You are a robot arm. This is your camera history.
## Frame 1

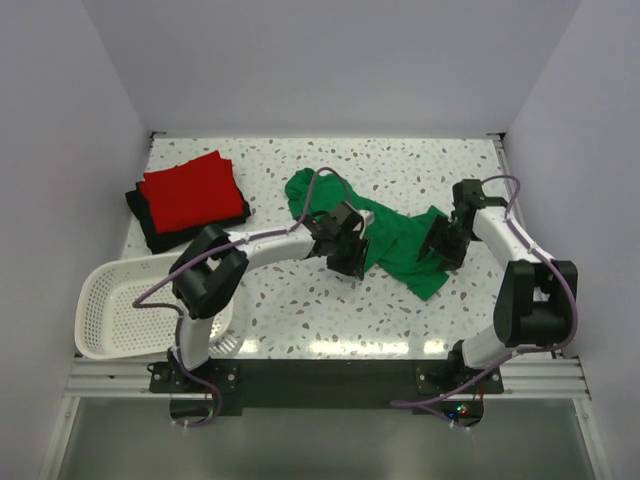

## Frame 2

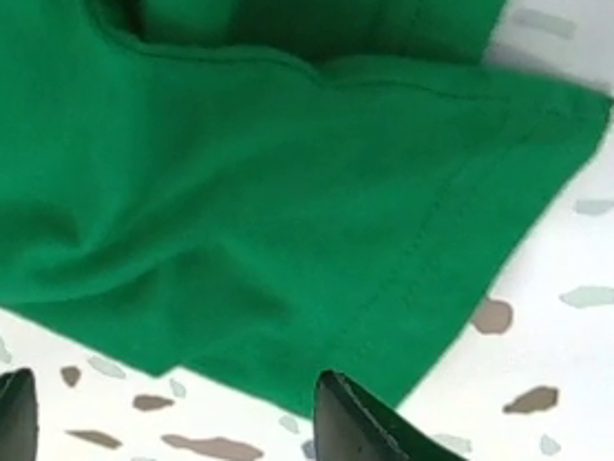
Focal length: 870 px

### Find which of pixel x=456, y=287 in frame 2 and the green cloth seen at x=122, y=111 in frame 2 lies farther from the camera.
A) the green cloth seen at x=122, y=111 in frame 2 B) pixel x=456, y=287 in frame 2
B

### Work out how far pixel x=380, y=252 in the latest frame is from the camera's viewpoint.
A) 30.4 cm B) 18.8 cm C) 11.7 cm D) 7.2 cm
B

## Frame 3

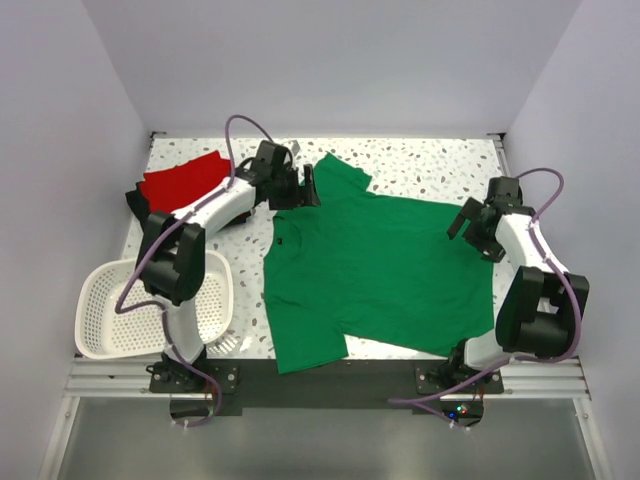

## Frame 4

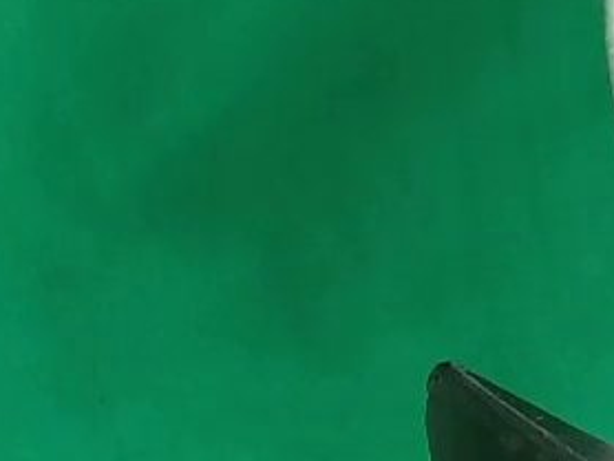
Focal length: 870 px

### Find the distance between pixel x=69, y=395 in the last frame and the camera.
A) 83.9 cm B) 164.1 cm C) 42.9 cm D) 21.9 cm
D

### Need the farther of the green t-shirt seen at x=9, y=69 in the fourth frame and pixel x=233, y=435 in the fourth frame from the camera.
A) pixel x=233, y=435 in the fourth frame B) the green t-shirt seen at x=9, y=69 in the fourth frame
A

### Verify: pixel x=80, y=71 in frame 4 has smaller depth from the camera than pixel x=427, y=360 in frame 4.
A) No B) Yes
B

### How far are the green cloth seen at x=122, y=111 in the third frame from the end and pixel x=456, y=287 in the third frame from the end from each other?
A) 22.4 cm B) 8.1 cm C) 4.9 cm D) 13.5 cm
B

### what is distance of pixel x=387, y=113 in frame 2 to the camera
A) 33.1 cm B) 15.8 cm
B

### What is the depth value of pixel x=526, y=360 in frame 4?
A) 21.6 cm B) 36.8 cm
A

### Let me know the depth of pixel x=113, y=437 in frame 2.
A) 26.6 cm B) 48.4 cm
A

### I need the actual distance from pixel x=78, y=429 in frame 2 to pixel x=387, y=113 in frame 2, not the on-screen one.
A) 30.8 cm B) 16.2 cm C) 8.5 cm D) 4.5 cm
B

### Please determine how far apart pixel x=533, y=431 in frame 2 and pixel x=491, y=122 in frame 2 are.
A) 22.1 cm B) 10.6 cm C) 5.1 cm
B

